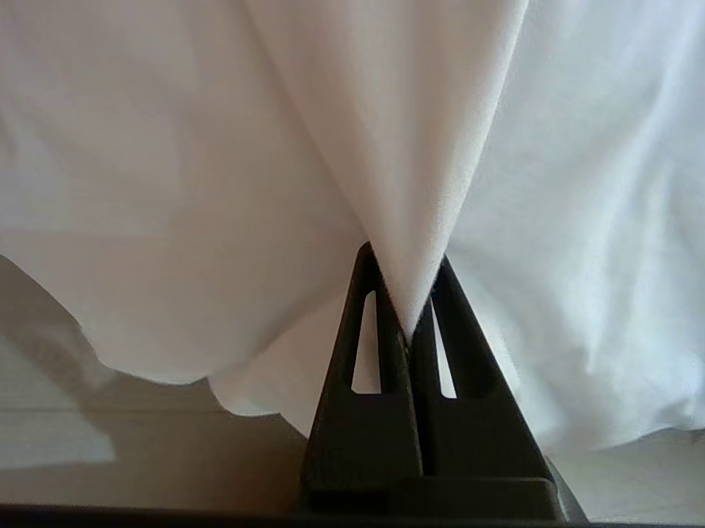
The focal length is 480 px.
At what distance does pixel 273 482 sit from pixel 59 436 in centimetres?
26.9

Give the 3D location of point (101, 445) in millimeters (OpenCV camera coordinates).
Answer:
(-294, 213, 555)

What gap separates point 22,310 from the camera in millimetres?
538

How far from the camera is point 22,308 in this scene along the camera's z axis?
0.54 m

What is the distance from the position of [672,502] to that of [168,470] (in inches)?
39.59

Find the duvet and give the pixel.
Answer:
(399, 184)

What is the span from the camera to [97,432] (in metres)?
0.56

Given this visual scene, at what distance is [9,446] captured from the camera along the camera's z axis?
514 mm

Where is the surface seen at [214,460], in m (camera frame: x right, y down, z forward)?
(-0.178, 0.255, 0.612)

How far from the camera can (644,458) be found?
0.97 metres

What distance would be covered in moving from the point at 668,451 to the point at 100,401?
1092 millimetres

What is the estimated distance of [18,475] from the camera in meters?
0.51

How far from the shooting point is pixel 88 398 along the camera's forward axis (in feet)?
1.83

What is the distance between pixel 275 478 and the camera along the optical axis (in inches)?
25.44
